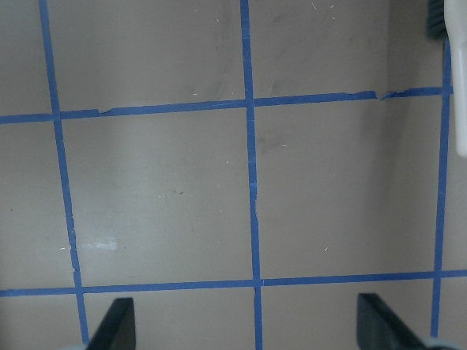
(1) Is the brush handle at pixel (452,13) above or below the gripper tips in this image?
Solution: above
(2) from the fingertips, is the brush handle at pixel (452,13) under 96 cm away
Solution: yep
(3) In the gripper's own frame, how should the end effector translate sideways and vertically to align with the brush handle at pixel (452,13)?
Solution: right: 23.4 cm / up: 20.1 cm
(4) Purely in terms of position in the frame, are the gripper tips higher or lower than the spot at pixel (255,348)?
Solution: higher
